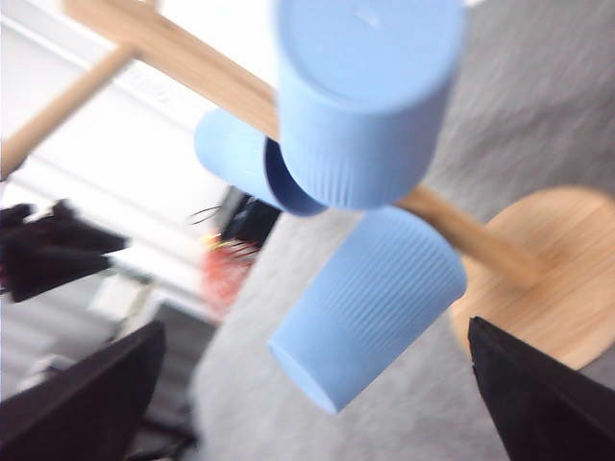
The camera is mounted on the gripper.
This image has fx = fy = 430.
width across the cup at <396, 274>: 6.7 centimetres.
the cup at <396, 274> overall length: 12.0 centimetres.
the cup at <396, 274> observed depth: 24.8 centimetres.
